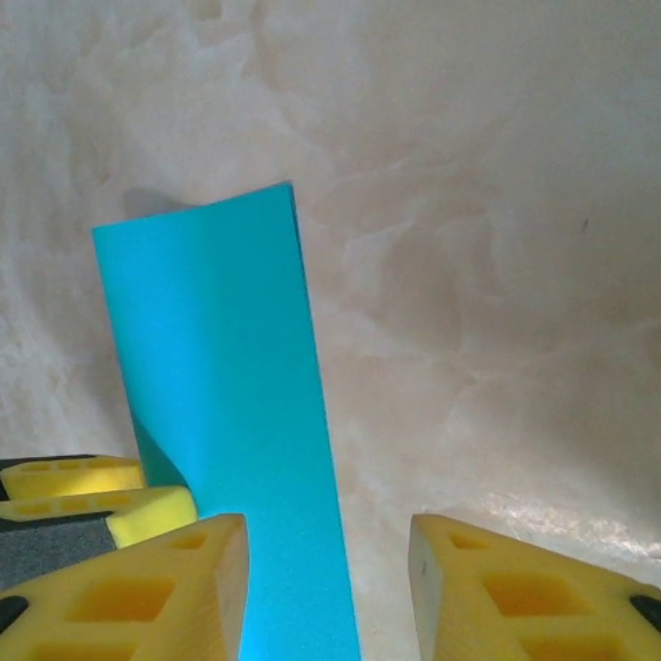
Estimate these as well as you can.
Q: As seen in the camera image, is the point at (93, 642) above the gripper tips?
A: No
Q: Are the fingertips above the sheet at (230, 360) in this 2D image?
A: No
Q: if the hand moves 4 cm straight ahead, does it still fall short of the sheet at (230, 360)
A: Yes
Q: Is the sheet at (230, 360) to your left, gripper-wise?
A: Yes
